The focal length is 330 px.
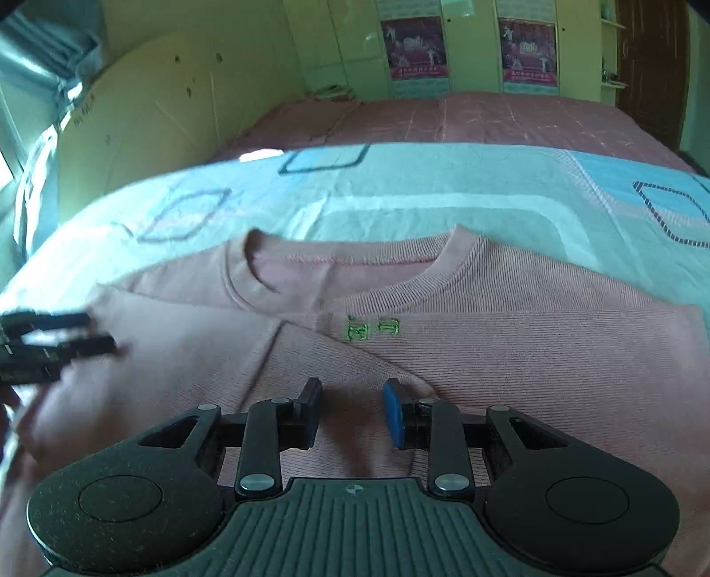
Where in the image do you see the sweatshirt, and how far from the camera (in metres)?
(510, 355), 0.159 metres

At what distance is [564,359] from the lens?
14.9 centimetres

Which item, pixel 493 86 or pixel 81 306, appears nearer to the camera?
pixel 81 306

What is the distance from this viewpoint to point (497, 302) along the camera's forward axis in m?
0.185

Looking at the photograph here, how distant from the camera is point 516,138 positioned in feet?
2.836

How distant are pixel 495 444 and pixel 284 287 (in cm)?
18.5

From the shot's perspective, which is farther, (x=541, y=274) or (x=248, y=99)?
(x=248, y=99)

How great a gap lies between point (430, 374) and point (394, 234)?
0.424ft

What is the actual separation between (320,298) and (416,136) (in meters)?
1.105

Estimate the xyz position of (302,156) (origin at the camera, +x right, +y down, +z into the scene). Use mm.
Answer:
(-70, -196, 400)

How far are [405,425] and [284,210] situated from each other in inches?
10.51

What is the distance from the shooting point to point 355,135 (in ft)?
3.953

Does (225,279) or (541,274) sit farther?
(225,279)

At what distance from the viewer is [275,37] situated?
1483 mm

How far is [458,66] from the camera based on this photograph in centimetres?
163.4

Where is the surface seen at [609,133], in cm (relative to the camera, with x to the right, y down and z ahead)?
(95.0, -64.4, 84.0)

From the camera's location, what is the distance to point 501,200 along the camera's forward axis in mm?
259

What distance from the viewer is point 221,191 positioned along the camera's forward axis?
1.252ft
